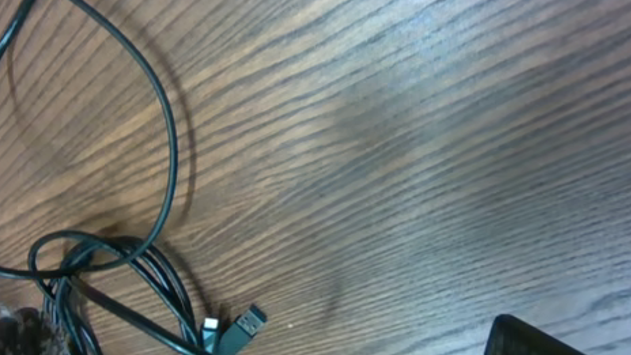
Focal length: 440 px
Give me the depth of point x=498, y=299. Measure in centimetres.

20

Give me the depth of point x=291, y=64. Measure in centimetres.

20

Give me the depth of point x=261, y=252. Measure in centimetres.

23

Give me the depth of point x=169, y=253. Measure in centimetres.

25

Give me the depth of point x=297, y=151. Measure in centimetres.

21

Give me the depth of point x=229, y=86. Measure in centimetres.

21

